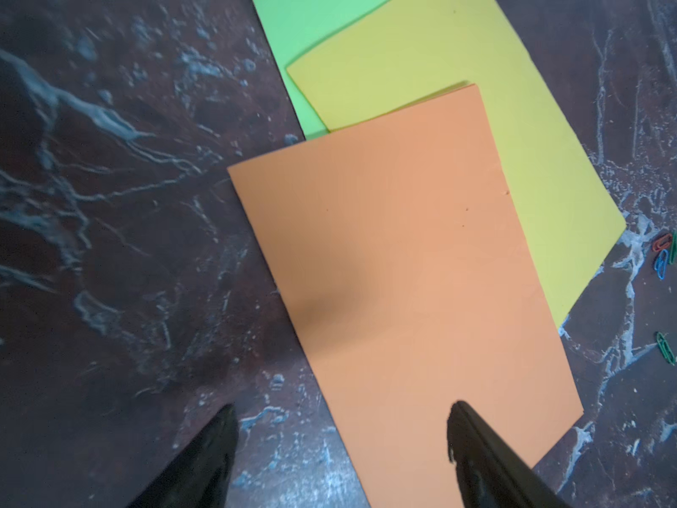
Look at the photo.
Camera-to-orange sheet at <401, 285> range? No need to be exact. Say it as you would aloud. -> fifteen centimetres
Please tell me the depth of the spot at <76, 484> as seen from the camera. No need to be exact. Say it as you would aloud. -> eleven centimetres
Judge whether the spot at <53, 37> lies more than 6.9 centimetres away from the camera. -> yes
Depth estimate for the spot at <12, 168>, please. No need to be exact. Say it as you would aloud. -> eleven centimetres
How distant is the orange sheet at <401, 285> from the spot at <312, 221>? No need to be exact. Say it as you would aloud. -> six centimetres
